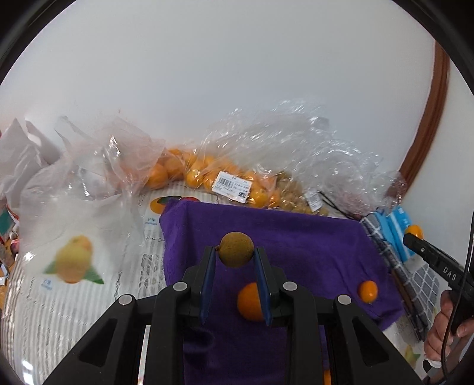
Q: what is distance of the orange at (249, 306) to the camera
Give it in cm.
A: That's 14.9 centimetres.
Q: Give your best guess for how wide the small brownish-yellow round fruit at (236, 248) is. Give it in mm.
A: I'd put it at 25 millimetres.
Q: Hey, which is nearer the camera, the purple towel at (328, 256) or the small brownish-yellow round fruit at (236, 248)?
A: The small brownish-yellow round fruit is nearer the lens.
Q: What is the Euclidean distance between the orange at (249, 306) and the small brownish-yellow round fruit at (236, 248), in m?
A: About 0.073 metres.
